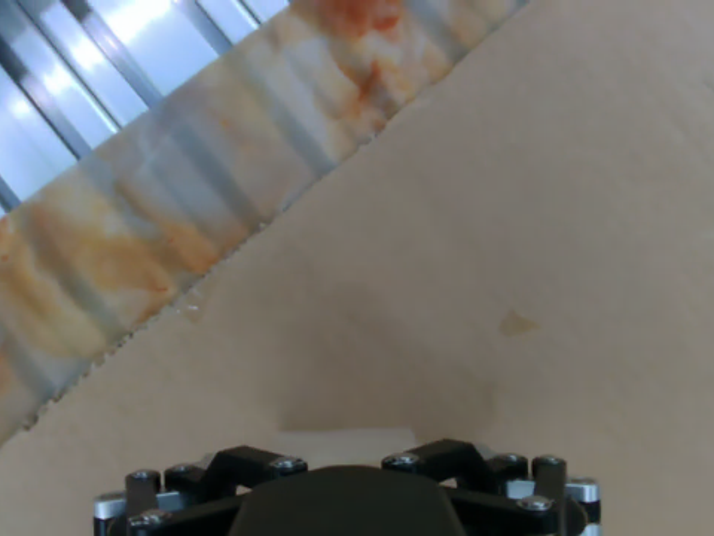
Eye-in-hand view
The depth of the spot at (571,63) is 301 mm.
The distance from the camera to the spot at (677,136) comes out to 298 mm.
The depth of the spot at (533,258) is 295 mm.
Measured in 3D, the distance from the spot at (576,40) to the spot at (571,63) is 10 mm.
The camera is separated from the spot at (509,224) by 296 mm.
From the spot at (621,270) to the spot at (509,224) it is 52 mm.
